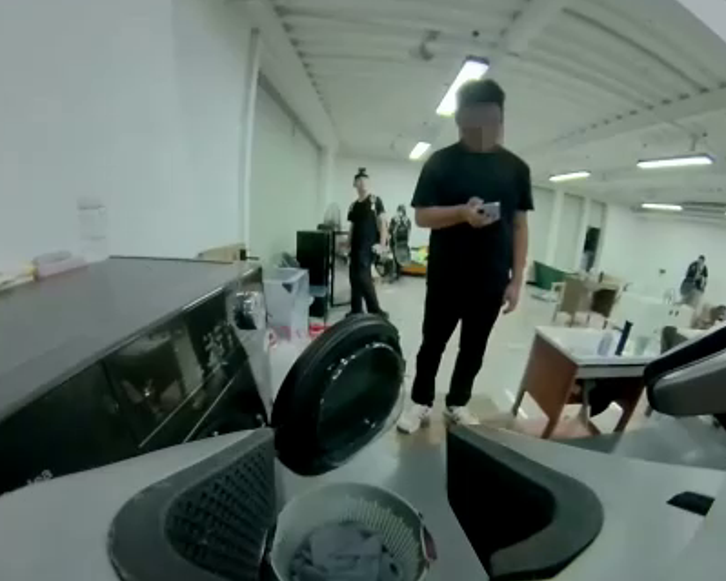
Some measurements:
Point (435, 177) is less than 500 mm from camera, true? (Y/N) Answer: N
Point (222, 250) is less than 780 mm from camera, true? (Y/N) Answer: N
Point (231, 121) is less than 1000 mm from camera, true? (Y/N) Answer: N
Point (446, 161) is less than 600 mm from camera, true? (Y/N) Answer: N
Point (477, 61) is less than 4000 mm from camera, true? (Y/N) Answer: Y
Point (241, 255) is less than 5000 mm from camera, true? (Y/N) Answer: Y
